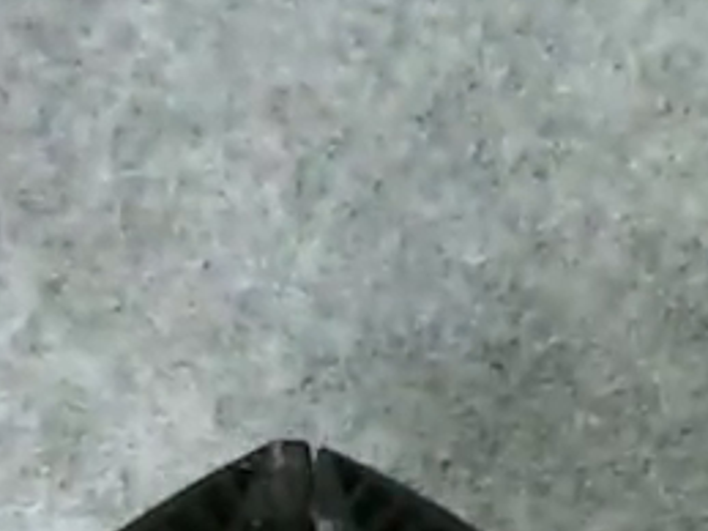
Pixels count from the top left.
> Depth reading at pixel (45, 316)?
139 millimeters, roughly.
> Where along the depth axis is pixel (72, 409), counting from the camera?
Looks like 141 millimeters.
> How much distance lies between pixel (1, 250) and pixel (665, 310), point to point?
I'd say 74 millimeters.
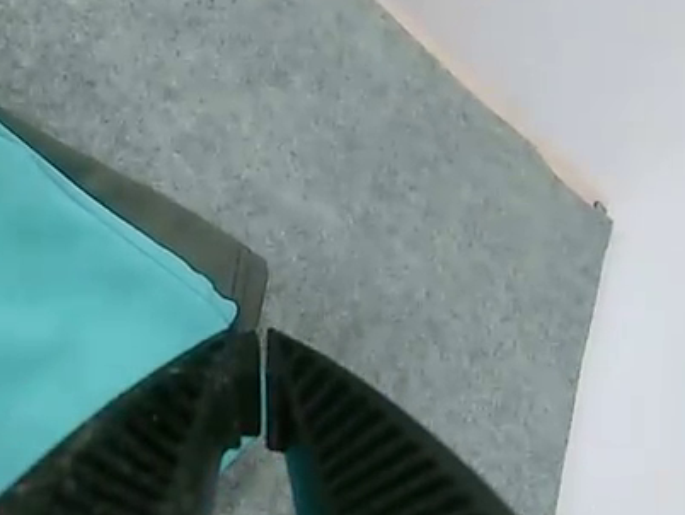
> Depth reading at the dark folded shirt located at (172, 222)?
359 millimeters, roughly.
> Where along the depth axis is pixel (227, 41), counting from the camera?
Looks like 410 millimeters.
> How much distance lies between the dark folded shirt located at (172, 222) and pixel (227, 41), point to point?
I'd say 113 millimeters.
